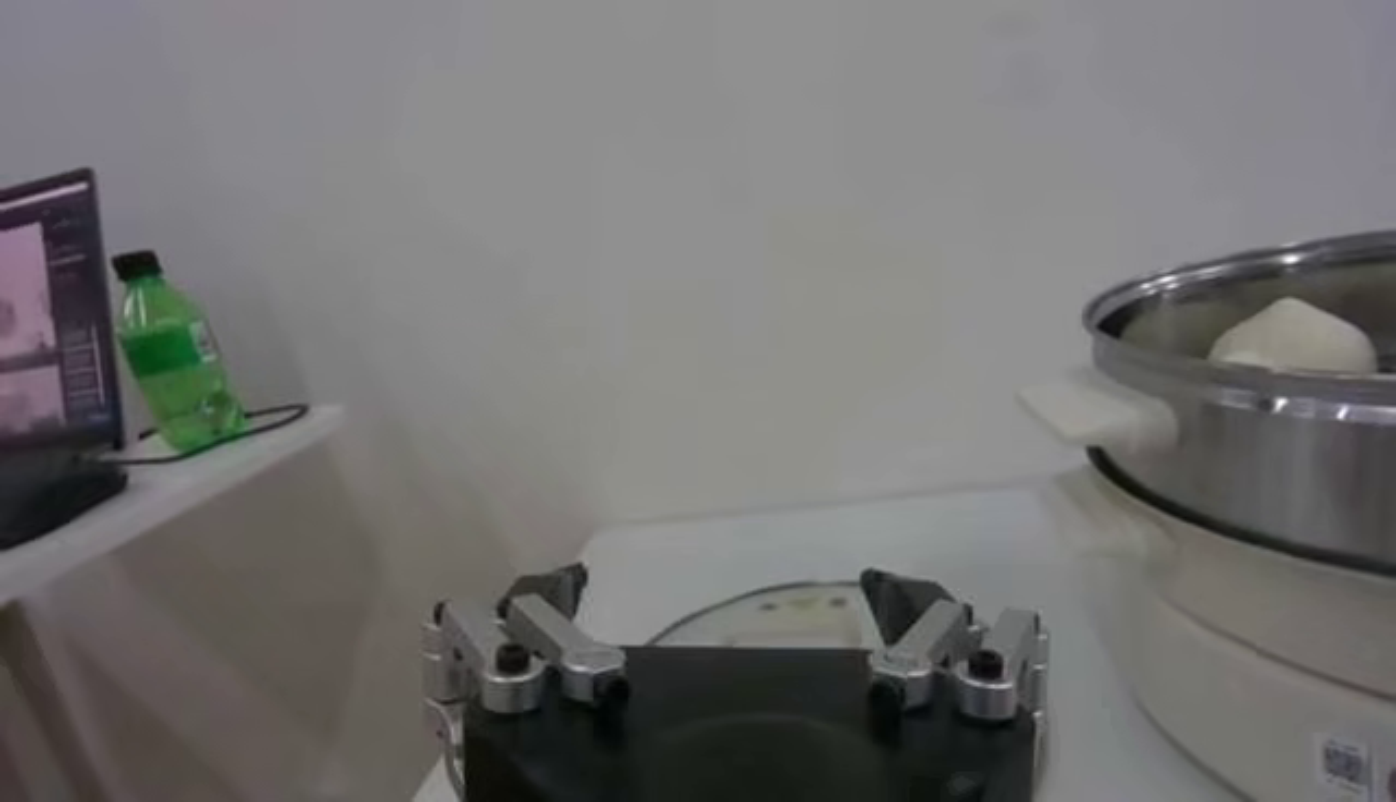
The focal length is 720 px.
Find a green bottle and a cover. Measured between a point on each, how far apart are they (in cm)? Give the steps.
Green bottle: at (177, 349), depth ~ 58.1 cm
Cover: at (753, 617), depth ~ 54.3 cm
Difference across the image ~ 51.1 cm
Depth difference = 58.1 - 54.3 = 3.8 cm
Straight-line distance = sqrt(difference across the image**2 + depth difference**2) = sqrt(51.1**2 + 3.8**2) = 51.2 cm
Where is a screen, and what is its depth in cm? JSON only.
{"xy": [44, 284], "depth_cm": 65.7}
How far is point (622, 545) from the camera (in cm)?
73.7
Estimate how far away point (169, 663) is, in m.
1.025
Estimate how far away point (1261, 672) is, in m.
0.308
